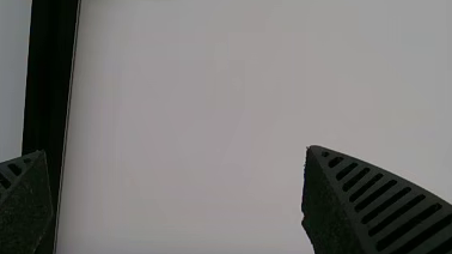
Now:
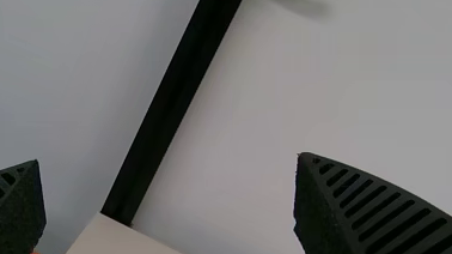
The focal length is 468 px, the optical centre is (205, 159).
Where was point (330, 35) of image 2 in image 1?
[186, 7]
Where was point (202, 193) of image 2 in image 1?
[116, 213]
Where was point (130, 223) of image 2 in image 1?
out of view
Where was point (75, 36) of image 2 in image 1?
out of view
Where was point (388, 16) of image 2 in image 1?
out of view
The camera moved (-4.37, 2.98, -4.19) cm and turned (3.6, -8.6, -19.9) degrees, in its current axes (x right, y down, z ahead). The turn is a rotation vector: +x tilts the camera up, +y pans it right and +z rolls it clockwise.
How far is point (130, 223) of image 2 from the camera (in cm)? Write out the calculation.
Same point in image 1: out of view, so can't triangulate
Depth ≈ 62.2 cm
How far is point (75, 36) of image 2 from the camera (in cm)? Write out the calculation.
Same point in image 1: out of view, so can't triangulate
Depth ≈ 60.2 cm
